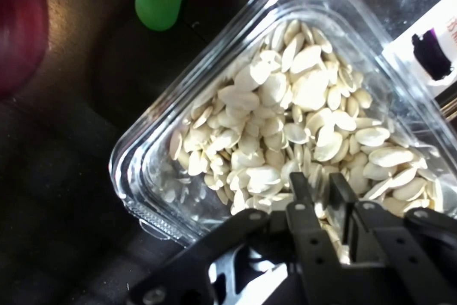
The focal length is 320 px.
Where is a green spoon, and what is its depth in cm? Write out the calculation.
Location: (157, 12)
Edges: (137, 15), (177, 15)
Apparent size = 177 − 137 = 40 px
True size ≈ 2.1 cm
Distance from the camera = focal length × true size ÷ apparent size = 320 × 2.1 ÷ 40 = 16.8 cm
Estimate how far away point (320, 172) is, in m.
0.17
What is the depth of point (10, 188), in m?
0.21
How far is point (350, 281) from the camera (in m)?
0.08
